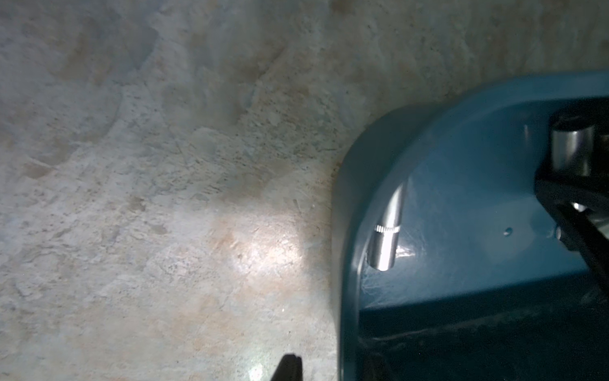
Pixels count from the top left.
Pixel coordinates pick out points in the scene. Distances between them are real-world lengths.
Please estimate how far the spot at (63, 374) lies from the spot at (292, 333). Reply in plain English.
Going straight from the spot at (63, 374) to the spot at (292, 333) covers 11.9cm.
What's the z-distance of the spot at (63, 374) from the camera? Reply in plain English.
From where the picture was taken, the spot at (63, 374) is about 15.1cm away.
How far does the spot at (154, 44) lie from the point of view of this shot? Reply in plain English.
In camera coordinates, the spot at (154, 44) has a depth of 11.2cm.
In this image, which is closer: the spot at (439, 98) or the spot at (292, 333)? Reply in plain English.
Measured from the camera, the closer of the spot at (439, 98) and the spot at (292, 333) is the spot at (439, 98).
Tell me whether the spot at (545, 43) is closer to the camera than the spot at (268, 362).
yes
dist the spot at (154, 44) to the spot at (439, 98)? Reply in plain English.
Measured in 3D, the distance from the spot at (154, 44) to the spot at (439, 98) is 12.1cm.
